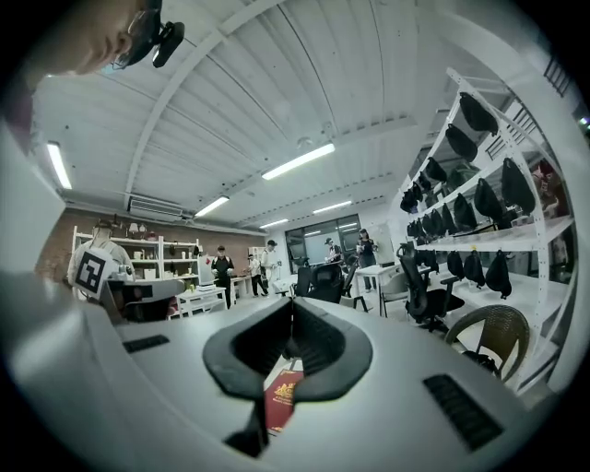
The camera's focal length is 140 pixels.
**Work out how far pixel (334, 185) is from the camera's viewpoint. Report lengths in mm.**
Approx. 3552 millimetres

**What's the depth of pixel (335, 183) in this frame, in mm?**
Approx. 3446 millimetres

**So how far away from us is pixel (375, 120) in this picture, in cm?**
Approx. 155.8 centimetres

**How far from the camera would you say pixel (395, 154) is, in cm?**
Approx. 233.7 centimetres

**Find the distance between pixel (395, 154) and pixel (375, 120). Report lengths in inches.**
Approx. 47.5 inches

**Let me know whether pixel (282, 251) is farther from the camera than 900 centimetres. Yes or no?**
No

